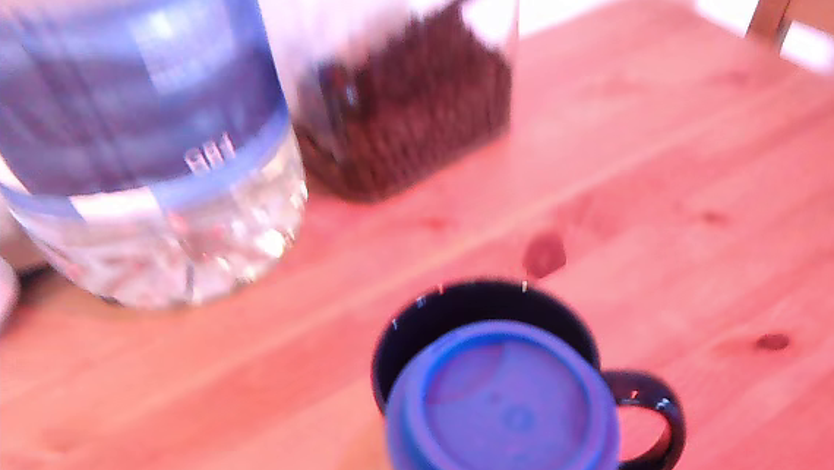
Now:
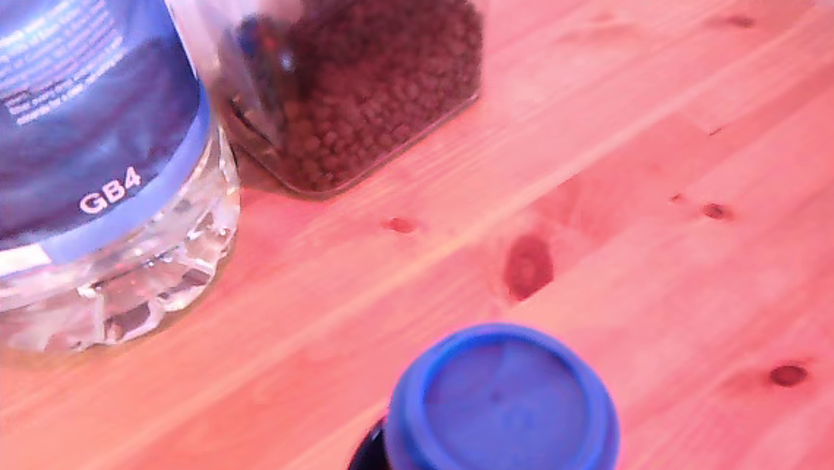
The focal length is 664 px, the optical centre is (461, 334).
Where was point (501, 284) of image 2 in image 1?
[520, 267]
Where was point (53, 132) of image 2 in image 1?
[176, 97]
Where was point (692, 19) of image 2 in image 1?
[693, 77]
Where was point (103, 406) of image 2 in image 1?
[180, 348]
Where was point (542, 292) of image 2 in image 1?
[555, 273]
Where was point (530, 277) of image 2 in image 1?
[546, 263]
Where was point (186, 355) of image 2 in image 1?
[251, 313]
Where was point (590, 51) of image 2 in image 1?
[604, 100]
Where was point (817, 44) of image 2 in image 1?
[803, 95]
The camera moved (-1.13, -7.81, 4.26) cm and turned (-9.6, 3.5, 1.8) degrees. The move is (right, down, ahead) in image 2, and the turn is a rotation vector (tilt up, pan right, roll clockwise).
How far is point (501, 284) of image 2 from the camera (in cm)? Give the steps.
Same point in image 1: (520, 267)
Lens distortion: small
With the camera's turn undone = (520, 267) rotated by (9.6, -3.5, -1.8) degrees = (476, 151)
Shift in y = 151 - 284 = -133 px
Pixels from centre = 151 - 334 = -183 px
Depth = (focal length * move down - pixels from centre * move ahead) / shift = (664 * (-7.81) - (-183) * 4.26) / (-133) = (-5185.84 - (-779.58)) / (-133) = -4406.26 / (-133) = 33.1 cm
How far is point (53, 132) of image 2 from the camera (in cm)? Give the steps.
Same point in image 1: (176, 97)
Lens distortion: small
With the camera's turn undone = (176, 97) rotated by (9.6, -3.5, -1.8) degrees = (91, -37)
Shift in y = -37 - 132 = -169 px
Pixels from centre = -37 - 334 = -371 px
Depth = (focal length * move down - pixels from centre * move ahead) / shift = (664 * (-7.81) - (-371) * 4.26) / (-169) = (-5185.84 - (-1580.46)) / (-169) = -3605.38 / (-169) = 21.3 cm
